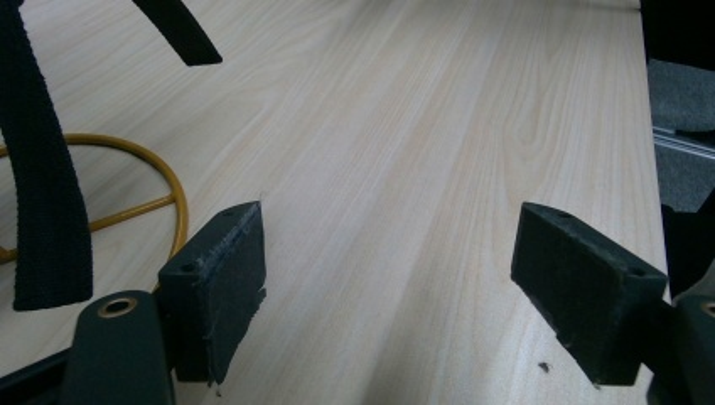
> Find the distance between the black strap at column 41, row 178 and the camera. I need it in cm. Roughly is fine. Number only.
7
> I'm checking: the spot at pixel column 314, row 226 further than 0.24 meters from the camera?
no
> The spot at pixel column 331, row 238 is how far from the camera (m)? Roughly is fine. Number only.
0.17
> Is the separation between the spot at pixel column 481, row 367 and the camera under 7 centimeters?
no
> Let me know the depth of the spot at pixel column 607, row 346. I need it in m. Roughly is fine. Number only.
0.07
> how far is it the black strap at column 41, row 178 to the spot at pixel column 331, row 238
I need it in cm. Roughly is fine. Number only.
11
